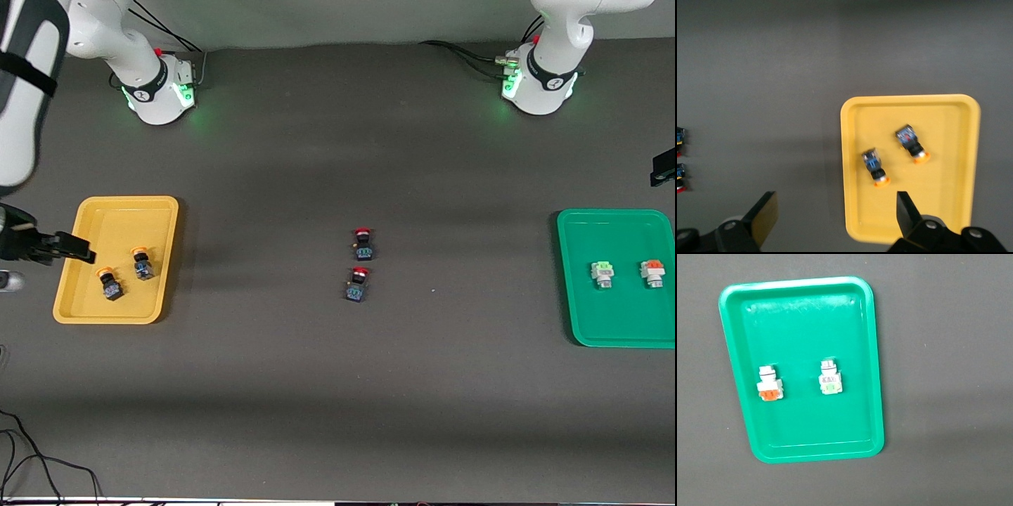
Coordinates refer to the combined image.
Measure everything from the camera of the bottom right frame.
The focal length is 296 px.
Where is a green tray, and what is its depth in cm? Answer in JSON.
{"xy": [802, 450], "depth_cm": 59.8}
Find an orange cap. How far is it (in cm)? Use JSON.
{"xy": [769, 383], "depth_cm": 54.2}
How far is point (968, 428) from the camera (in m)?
0.606
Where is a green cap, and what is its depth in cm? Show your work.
Pixel: (830, 379)
Opposite edges: (827, 359), (832, 394)
Span in pixels = sqrt((832 - 827)^2 + (394 - 359)^2) = 35 px
Actual span ≈ 6.4 cm
Depth = focal length * actual span / span in pixels = 296 * 6.4 / 35 = 54.1 cm
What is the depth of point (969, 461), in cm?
63.0
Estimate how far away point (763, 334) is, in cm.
53.9
